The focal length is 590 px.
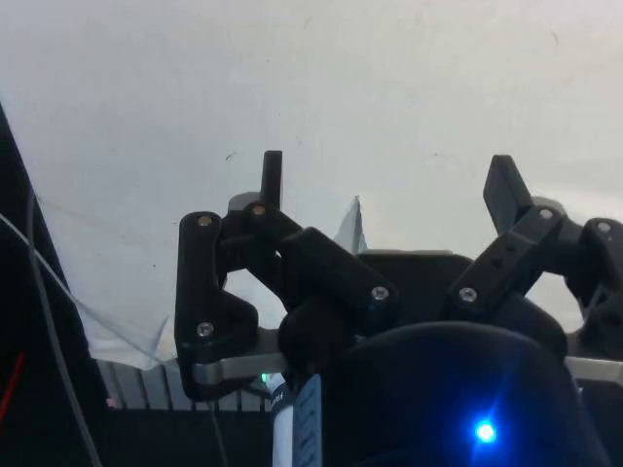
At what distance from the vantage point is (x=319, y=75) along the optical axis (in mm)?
582

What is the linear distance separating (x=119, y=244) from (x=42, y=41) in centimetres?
27.2

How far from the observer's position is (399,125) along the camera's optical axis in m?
0.623

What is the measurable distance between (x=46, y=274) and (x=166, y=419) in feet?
1.233

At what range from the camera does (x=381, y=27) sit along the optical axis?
0.547 metres

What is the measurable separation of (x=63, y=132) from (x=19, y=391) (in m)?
0.436

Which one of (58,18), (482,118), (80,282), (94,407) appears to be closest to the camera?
(58,18)

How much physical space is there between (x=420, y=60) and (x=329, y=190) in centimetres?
18.2

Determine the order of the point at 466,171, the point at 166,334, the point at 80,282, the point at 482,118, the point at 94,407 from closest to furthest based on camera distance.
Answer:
the point at 482,118 < the point at 466,171 < the point at 80,282 < the point at 166,334 < the point at 94,407

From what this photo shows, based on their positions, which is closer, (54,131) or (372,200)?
(54,131)

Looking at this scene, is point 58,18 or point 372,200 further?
point 372,200

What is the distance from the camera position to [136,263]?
0.779 meters

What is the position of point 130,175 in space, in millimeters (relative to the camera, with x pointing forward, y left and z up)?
(674, 207, 78)

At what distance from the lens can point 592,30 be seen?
1.796 feet

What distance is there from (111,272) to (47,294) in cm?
10.4

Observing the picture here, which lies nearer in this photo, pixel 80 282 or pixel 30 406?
pixel 80 282

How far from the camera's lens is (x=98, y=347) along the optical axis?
91.0cm

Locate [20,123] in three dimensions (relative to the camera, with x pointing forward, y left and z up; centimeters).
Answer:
(62.5, 30.6, 12.7)

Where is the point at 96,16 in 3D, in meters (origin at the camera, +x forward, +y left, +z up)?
(0.542, 0.196, 0.207)

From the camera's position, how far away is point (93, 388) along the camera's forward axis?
3.175ft

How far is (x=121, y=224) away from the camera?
0.729 meters

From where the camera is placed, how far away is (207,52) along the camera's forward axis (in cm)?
56.6

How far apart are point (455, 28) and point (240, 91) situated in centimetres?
21.3
